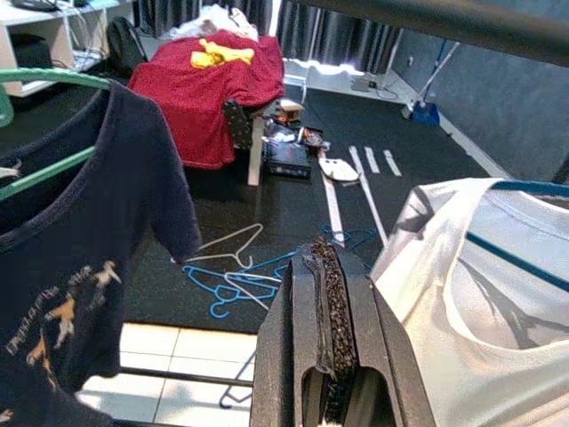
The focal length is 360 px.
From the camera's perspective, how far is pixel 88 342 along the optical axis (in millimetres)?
481

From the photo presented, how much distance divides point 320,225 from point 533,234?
1100 mm

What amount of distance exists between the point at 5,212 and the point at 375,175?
1.604m

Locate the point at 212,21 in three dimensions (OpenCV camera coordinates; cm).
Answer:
(-30.2, -78.9, 147.9)

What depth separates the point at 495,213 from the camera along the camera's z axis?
0.276 meters

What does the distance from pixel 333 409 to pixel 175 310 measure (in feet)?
3.221

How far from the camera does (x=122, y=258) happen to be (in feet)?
1.550

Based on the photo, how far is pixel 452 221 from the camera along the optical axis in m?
0.278

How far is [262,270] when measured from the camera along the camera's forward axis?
3.704 feet

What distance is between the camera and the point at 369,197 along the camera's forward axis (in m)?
1.565

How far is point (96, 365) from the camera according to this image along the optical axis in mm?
532

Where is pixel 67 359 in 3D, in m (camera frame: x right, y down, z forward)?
(-0.262, 0.177, 0.431)

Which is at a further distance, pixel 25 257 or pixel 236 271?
pixel 236 271

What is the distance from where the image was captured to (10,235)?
276 mm

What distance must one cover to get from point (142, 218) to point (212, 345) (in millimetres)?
559

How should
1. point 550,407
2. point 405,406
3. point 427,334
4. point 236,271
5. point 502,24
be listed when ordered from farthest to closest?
point 236,271 → point 427,334 → point 550,407 → point 502,24 → point 405,406

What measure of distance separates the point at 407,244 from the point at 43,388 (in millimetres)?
408

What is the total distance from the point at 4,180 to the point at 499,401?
406mm

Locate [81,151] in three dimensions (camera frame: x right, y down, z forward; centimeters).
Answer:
(-18.7, -5.6, 32.8)

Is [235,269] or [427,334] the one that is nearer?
[427,334]

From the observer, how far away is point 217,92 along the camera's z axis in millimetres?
1216

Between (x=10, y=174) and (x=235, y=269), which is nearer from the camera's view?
(x=10, y=174)

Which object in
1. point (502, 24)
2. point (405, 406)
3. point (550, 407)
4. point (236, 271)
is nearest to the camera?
point (405, 406)
